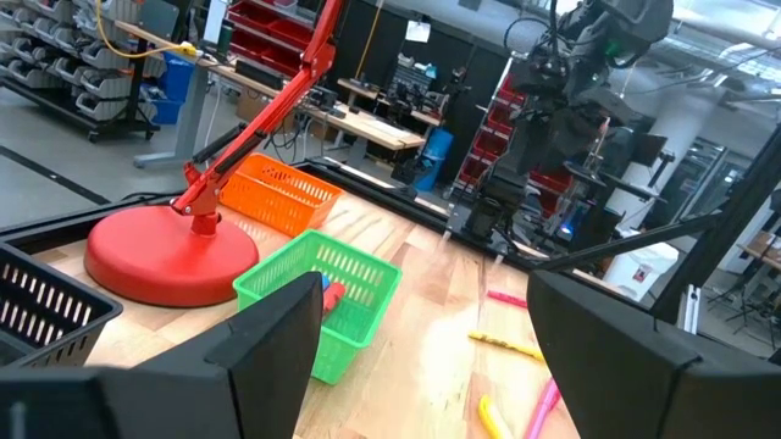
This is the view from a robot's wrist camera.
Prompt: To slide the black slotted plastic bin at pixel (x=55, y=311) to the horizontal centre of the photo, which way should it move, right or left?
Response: right

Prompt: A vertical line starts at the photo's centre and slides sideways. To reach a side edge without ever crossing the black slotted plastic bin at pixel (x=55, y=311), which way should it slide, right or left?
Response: right

